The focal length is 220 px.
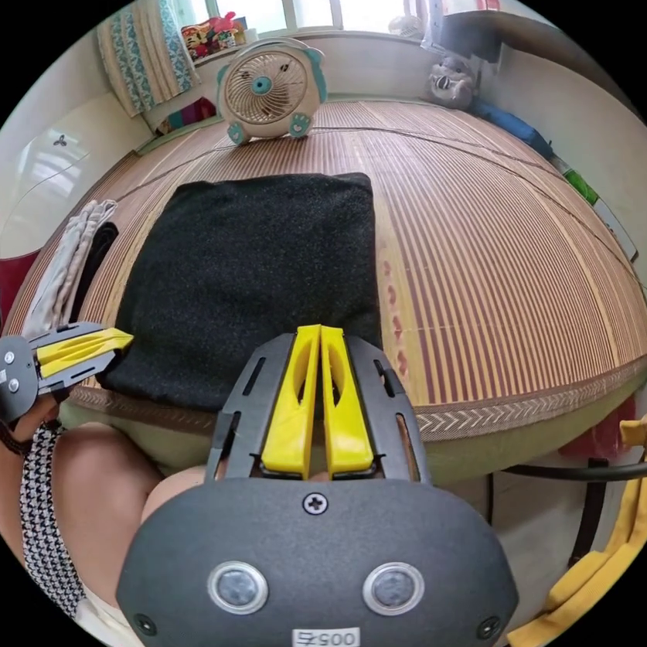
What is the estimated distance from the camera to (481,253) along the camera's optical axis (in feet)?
0.877

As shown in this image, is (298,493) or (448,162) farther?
(448,162)

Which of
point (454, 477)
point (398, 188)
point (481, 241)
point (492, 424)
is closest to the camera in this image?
point (492, 424)

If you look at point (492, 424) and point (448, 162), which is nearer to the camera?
point (492, 424)

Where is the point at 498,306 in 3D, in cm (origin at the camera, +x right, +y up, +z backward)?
(22.8, 2.6, -23.0)

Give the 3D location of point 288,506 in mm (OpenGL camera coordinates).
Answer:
(-8, -41, -38)

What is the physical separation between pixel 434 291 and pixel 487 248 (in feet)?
0.452

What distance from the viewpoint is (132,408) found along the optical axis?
0.217m

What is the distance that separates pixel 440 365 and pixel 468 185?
1.335 ft

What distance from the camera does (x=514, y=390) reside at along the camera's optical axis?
0.608 ft

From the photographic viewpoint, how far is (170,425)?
0.208 metres

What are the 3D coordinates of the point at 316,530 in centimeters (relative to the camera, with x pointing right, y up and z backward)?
(-0.2, -4.4, -3.4)

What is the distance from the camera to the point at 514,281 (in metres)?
0.242

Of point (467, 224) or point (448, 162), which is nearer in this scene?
point (467, 224)

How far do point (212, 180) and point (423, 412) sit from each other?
64.8cm

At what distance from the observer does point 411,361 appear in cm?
22.2

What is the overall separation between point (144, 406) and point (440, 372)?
370 millimetres

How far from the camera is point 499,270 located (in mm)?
252

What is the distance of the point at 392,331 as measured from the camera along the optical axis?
23.9cm

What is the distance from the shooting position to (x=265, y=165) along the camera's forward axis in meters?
0.449

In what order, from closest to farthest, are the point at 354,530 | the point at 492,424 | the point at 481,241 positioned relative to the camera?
the point at 354,530
the point at 492,424
the point at 481,241

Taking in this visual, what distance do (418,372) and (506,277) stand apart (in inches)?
8.07

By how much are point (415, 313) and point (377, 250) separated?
10.7 centimetres
